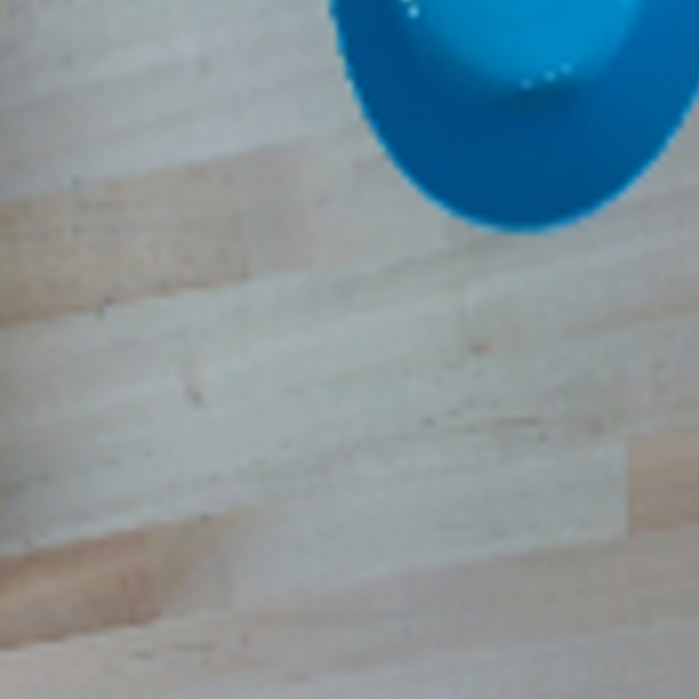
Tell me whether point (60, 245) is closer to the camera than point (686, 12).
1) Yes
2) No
2
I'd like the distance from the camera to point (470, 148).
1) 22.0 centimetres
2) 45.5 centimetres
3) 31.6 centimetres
3
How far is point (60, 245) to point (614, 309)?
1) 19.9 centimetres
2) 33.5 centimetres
1
